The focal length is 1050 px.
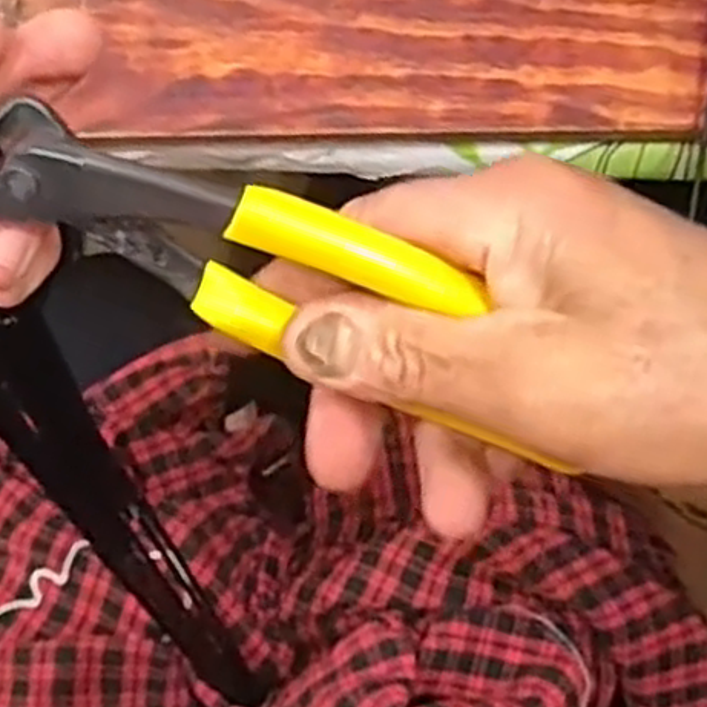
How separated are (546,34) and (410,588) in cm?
27.6

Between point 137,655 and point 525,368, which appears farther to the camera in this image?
point 137,655

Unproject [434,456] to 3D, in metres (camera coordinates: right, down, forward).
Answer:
(0.019, 0.024, 0.257)

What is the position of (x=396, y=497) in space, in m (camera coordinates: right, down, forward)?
(0.024, 0.081, 0.610)

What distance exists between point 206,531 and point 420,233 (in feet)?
1.182

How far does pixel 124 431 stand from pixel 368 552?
0.154 m

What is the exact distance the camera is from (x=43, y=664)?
0.535 m

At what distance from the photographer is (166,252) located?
0.247 m

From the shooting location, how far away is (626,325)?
20.8cm

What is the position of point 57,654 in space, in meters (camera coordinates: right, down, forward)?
(-0.148, 0.148, 0.532)

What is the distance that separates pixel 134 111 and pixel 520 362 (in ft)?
0.951

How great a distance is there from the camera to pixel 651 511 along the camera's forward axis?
34.22 inches

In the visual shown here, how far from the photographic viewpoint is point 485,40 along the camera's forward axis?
0.465 meters

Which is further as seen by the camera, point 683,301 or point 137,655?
point 137,655

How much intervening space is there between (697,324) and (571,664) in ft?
1.120

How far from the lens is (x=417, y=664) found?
0.503m

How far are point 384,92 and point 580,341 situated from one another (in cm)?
27.3

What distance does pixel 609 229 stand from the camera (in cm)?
21.5

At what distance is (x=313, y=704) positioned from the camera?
0.486m

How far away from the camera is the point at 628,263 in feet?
0.695
